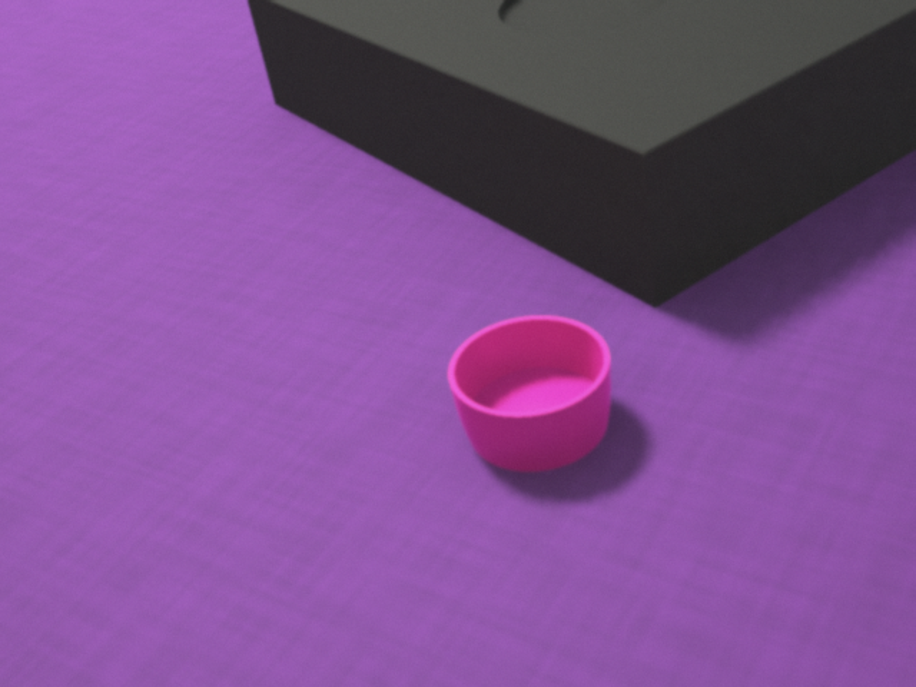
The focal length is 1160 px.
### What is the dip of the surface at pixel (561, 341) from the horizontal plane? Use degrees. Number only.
87

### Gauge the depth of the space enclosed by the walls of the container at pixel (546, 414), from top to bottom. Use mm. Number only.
14

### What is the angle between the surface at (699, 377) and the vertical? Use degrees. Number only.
90

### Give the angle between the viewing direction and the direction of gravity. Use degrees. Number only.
54

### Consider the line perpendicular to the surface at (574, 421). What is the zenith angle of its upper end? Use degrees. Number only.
87

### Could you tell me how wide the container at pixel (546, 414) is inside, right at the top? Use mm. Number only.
35

